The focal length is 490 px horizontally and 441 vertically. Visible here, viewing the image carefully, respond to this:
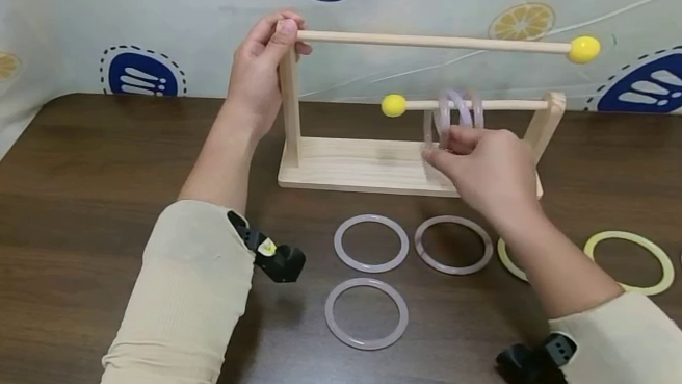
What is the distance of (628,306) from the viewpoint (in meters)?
0.347

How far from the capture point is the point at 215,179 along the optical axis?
1.224 ft

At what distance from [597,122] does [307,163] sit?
1.244 ft

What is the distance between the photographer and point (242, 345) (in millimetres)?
426

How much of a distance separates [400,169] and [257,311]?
0.234 m

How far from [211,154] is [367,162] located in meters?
0.229

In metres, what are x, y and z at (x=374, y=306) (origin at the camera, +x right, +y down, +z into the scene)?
(0.029, 0.114, 0.454)

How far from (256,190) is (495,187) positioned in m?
0.264

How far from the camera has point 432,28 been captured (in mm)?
542

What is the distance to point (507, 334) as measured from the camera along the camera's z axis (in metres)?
0.442

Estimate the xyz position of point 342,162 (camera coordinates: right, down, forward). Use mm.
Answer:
(1, -37, 562)

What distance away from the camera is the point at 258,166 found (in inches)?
22.80

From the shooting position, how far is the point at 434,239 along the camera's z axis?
505 millimetres

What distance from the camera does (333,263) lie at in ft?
1.575

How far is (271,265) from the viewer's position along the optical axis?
37.5 centimetres

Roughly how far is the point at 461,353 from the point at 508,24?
14.63 inches

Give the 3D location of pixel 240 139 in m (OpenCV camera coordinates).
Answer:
(-0.083, -0.048, 0.395)

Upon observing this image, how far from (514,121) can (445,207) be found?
0.180 meters
